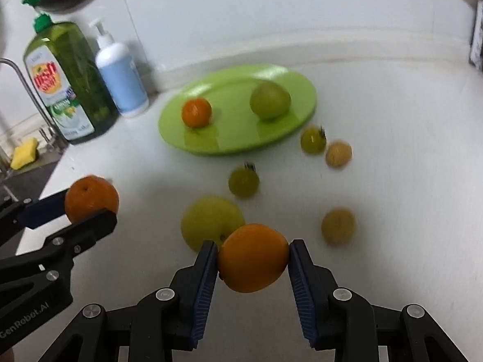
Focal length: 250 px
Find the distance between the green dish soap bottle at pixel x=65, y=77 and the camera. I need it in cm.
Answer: 29.3 centimetres
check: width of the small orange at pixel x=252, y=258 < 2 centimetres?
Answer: no
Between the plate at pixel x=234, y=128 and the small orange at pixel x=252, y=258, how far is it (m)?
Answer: 0.231 metres
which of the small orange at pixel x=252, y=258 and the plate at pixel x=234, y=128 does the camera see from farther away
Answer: the plate
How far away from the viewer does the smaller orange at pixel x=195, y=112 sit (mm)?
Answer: 307 millimetres
